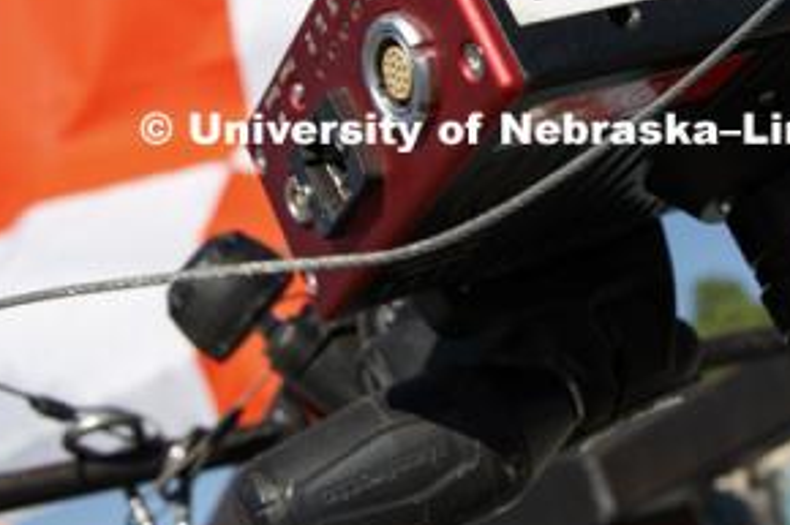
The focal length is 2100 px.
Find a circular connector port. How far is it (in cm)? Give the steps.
Position in the image: (399, 66)
Opposite edges: (388, 14), (409, 118)
Apparent size = sqrt((409 - 388)**2 + (118 - 14)**2) = 106 px
Actual size ~ 1.8 cm
Distance = focal length * actual size / apparent size = 2100 * 1.8 / 106 = 35.7 cm
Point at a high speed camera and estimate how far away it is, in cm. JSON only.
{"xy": [597, 14], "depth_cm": 35.3}
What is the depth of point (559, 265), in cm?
44.1
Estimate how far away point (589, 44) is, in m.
0.35
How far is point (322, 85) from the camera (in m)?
0.39
